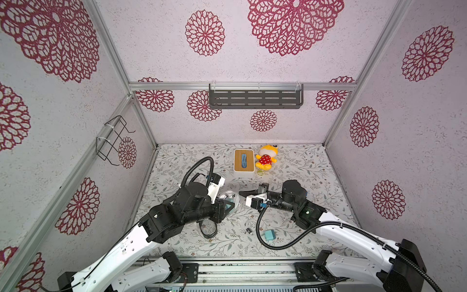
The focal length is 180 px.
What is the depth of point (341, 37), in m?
0.795
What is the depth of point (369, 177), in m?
0.900
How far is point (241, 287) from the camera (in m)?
0.728
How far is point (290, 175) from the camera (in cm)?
108.3
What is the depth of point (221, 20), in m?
0.747
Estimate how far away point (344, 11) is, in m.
0.730
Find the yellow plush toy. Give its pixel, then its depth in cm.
(265, 157), 108.3 cm
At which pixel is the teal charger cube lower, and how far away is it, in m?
(269, 234), 0.844 m
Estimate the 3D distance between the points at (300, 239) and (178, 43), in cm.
91.5
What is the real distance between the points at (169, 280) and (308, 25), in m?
1.152
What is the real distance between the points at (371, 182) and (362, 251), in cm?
56.9
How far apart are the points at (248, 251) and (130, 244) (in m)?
0.542
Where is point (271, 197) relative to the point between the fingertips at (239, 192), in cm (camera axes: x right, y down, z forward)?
10.5, 0.6, -6.2
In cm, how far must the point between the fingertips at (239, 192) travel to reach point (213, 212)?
15.3
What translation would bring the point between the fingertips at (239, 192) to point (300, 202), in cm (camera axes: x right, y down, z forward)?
17.9, 0.8, -13.0
